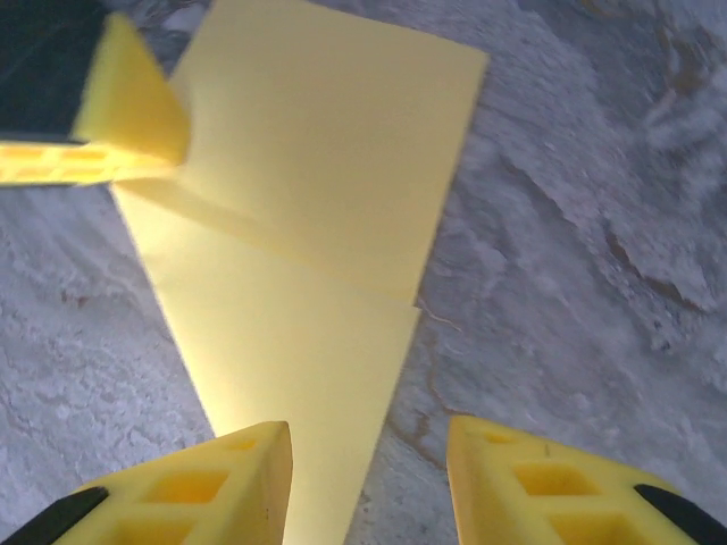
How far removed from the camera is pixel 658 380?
0.13m

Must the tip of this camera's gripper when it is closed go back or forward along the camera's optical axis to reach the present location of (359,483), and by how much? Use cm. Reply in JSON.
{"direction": "forward", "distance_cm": 3.9}

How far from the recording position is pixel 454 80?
16.8 cm

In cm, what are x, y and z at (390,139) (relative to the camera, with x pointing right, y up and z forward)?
(0.9, 4.9, 16.4)

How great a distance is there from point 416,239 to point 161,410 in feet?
0.34

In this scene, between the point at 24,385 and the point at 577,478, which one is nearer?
the point at 577,478

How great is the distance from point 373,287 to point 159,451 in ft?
0.29

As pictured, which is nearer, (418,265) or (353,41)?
(418,265)

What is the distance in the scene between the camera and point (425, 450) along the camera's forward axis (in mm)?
133

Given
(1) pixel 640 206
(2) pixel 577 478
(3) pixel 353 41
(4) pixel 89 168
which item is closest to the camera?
(2) pixel 577 478

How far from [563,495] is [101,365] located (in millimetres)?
148

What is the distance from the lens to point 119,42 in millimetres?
109

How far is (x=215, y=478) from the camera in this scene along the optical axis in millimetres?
71

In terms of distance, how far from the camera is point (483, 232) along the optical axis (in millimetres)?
150

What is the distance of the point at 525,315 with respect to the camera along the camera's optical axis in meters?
0.14

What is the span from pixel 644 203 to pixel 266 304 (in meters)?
0.13

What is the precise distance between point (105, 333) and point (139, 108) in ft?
0.27

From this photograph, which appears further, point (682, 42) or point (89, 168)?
point (682, 42)

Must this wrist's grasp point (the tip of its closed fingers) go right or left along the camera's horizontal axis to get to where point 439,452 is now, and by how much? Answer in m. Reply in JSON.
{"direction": "right", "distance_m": 0.021}

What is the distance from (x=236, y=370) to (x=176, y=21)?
0.16m

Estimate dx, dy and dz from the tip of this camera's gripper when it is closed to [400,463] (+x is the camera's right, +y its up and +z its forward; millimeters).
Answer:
(10, -22, 39)

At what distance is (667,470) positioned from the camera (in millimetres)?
123

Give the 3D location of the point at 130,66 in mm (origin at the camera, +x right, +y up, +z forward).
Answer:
(-60, 53, 112)

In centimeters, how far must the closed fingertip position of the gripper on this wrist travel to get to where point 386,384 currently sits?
4.7

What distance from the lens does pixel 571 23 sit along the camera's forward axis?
0.17 m

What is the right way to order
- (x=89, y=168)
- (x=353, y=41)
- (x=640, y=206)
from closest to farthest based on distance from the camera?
(x=89, y=168) → (x=640, y=206) → (x=353, y=41)

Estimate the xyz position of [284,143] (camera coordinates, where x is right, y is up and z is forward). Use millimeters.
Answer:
(-31, 49, 168)
